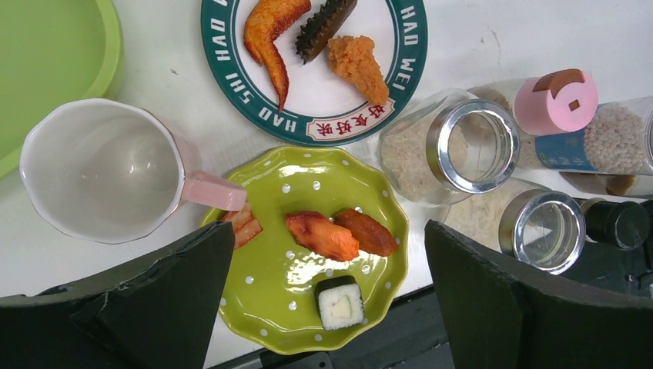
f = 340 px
Relative to the white mug, is a rightward gripper move in the camera view a move away from or toward it? away from
Suppose the robot wants the white mug to leave its view as fast as possible. Should it rotate the camera right or left? right
